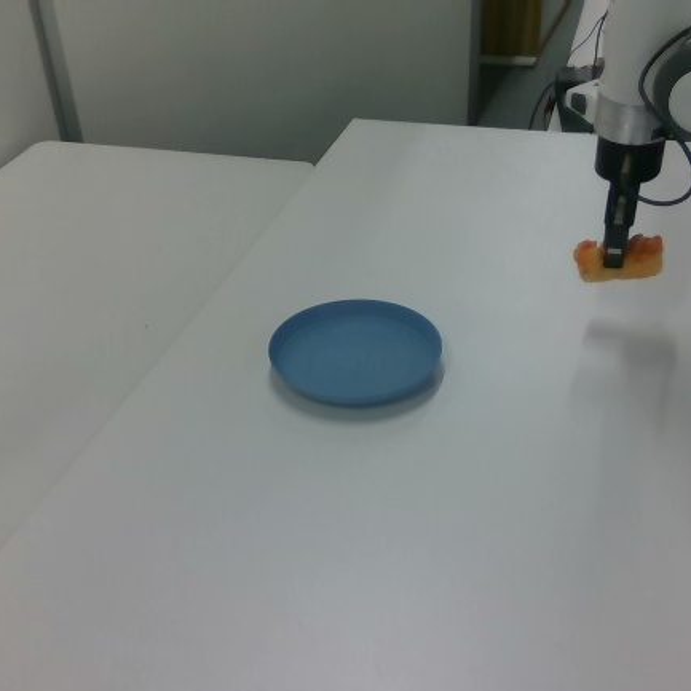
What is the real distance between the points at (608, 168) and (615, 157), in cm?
1.8
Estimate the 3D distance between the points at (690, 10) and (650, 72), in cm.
6.9
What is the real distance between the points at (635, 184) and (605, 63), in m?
0.146
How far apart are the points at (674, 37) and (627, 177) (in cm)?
16.7
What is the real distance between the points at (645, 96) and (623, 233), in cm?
16.4
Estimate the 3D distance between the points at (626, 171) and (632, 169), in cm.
0.7
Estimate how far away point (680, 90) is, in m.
0.932
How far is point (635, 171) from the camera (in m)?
1.108
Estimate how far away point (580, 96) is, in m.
1.125
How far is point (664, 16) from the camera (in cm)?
98.4
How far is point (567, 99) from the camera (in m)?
1.150
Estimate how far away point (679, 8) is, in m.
0.982
